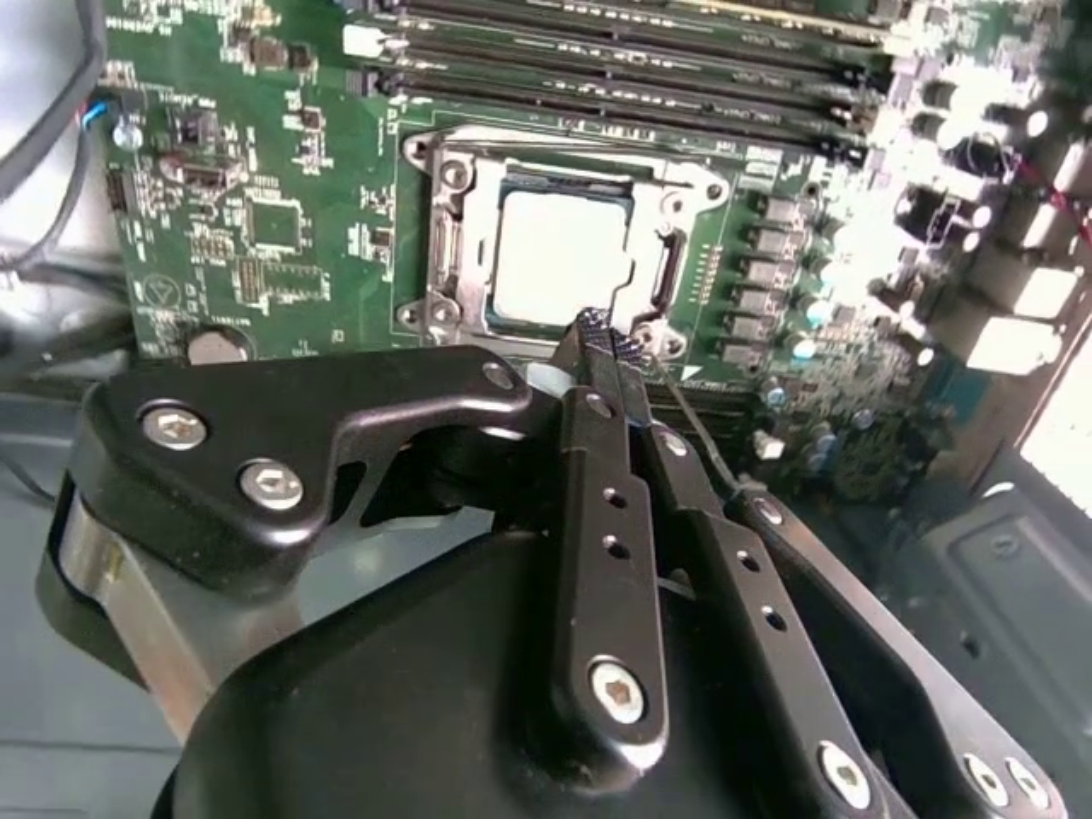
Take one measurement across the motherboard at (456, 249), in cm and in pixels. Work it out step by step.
Physical size: about 29.4 cm
Opposite edges: (123, 249), (1028, 249)
Size in the image = 1028 - 123 = 905 px
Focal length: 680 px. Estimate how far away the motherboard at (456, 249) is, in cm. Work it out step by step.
Depth = focal length * physical size / size in the image = 680 * 29.4 / 905 = 22.1 cm
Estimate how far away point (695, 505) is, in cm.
10.6
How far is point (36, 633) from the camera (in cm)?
18.4
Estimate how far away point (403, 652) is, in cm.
6.5
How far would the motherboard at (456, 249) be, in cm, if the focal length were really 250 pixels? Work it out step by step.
Depth = focal length * physical size / size in the image = 250 * 29.4 / 905 = 8.1 cm
